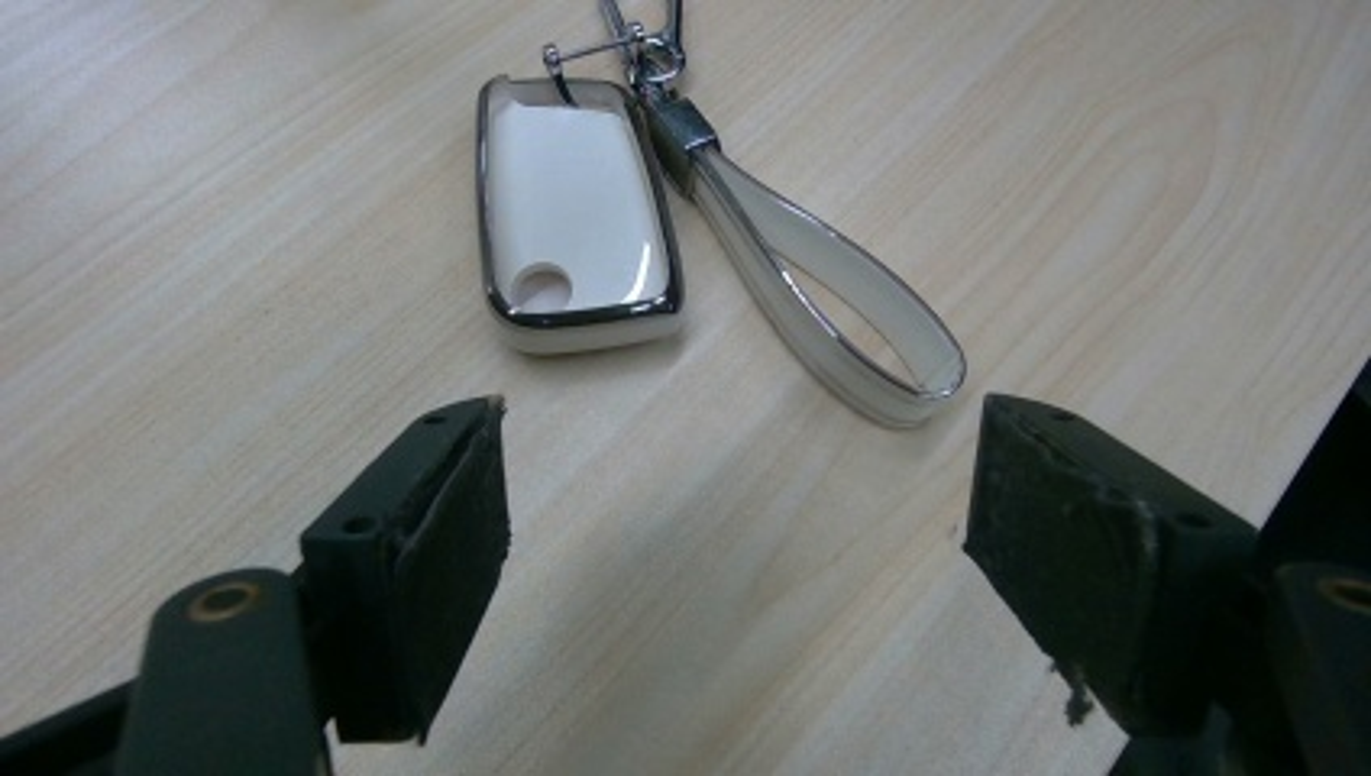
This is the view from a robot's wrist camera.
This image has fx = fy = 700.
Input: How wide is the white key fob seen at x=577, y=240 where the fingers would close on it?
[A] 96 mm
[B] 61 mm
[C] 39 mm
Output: [C]
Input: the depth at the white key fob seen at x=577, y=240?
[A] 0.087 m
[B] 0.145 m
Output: [B]
